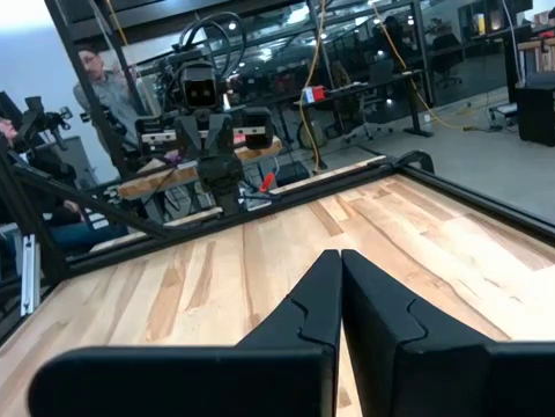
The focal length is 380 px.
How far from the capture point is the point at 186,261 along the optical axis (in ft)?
2.27

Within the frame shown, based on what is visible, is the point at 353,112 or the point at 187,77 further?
the point at 353,112

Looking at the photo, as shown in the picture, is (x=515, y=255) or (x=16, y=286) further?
(x=16, y=286)

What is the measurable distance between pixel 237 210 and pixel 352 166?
30.4 centimetres

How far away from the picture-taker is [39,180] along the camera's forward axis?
73.0 cm

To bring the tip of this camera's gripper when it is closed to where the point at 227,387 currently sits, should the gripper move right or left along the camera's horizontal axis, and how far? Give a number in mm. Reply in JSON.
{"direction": "left", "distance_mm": 25}

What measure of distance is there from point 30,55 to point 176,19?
1653 millimetres

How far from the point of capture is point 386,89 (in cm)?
433.9

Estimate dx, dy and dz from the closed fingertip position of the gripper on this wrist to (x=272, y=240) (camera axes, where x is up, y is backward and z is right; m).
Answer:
(-0.037, -0.553, -0.028)

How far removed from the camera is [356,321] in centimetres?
8.5

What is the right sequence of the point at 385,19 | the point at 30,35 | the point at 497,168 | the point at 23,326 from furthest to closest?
1. the point at 385,19
2. the point at 30,35
3. the point at 497,168
4. the point at 23,326

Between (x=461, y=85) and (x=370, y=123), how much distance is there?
116.2 centimetres

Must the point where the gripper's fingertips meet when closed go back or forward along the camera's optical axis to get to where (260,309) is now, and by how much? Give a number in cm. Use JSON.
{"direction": "forward", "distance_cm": 35.5}

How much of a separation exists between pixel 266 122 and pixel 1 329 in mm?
533

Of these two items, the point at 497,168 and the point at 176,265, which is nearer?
the point at 176,265

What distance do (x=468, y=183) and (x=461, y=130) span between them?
5.726 ft

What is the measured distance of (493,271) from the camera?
0.39m

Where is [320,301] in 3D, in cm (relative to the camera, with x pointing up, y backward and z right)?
(-1.8, -7.3, 0.9)

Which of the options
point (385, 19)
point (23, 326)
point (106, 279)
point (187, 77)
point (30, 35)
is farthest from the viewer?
point (385, 19)

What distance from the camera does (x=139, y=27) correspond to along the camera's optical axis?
168.88 inches

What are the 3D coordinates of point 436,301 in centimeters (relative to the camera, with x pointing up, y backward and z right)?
(-9.6, -37.3, 16.3)

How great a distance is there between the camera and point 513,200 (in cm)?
232.0

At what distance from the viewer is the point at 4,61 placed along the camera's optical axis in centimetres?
318.7

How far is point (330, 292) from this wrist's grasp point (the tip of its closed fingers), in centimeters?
3.2

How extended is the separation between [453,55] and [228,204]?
4.42m

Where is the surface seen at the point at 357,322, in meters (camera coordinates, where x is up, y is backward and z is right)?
(-0.026, -0.084, 0.018)

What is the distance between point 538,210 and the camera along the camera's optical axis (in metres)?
2.12
